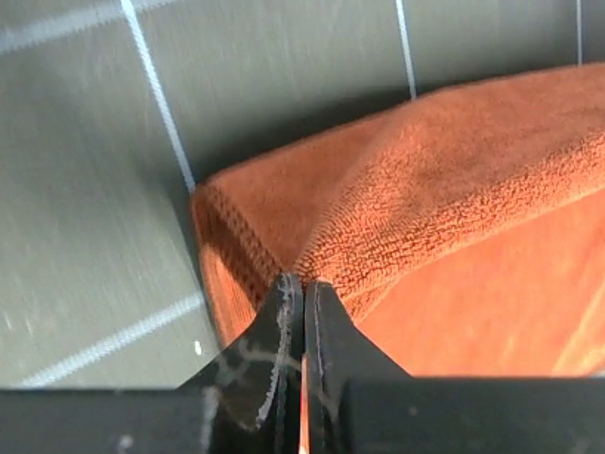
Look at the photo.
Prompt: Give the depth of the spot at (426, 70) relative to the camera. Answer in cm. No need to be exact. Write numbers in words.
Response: twenty-five centimetres

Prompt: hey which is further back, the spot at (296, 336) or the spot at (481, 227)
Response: the spot at (481, 227)

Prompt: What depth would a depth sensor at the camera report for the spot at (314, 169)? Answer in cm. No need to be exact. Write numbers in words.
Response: twenty centimetres

